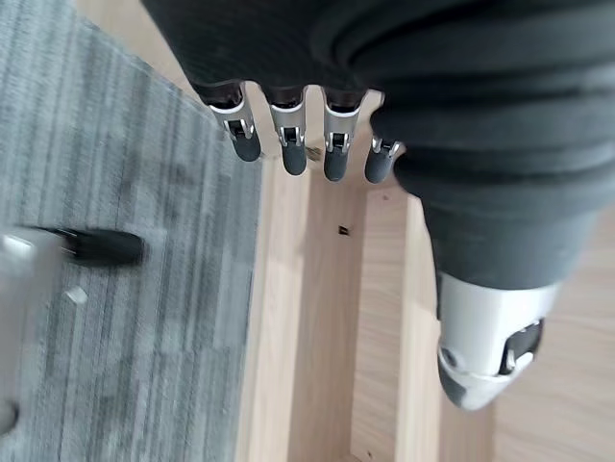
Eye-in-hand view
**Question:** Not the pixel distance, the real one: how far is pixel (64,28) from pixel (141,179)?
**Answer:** about 27 centimeters

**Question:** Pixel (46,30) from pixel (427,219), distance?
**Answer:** about 71 centimeters

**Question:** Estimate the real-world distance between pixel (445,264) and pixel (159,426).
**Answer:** about 74 centimeters

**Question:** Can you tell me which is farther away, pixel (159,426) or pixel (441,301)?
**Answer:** pixel (159,426)

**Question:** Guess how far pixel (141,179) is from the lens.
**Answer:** about 58 centimeters

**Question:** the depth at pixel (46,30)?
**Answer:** about 48 centimeters

